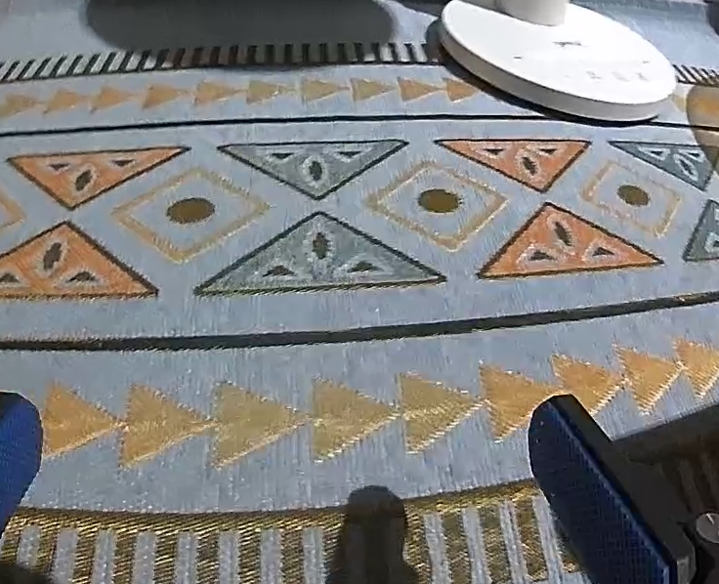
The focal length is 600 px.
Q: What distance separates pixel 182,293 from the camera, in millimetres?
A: 194 mm.
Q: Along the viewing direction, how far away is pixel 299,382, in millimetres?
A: 176 mm.
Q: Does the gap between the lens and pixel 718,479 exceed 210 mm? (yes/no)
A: No.
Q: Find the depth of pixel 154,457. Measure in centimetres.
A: 15.3 cm.
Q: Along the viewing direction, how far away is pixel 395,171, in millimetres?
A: 252 mm.
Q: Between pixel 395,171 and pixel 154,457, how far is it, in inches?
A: 6.1 in.
